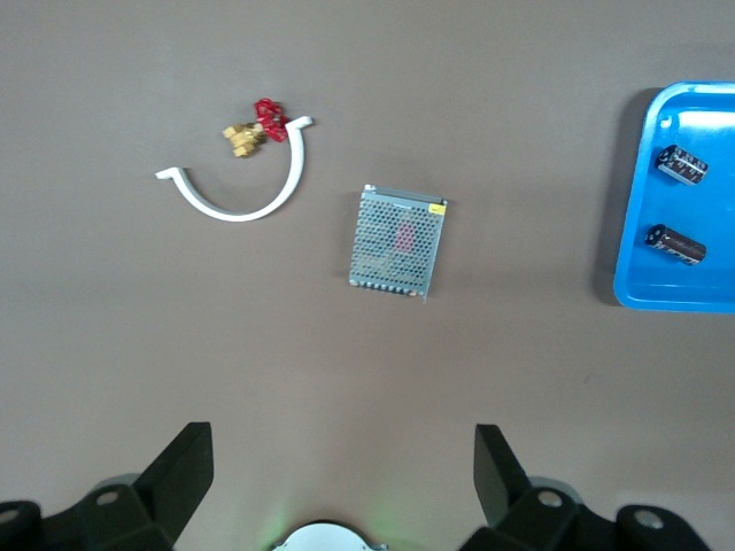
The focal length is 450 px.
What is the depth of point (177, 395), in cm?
65.2
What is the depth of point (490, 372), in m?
0.620
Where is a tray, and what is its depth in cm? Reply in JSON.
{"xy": [643, 195], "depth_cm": 54.3}
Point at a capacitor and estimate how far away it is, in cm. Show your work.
Pixel: (680, 165)
Edges: (660, 153), (702, 177)
Span in pixels = √((702 − 660)² + (177 − 153)²) = 48 px
Physical span ≈ 5.3 cm
Distance from the camera = focal length × physical span ÷ span in pixels = 450 × 5.3 ÷ 48 = 49.7 cm
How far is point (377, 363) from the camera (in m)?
0.624
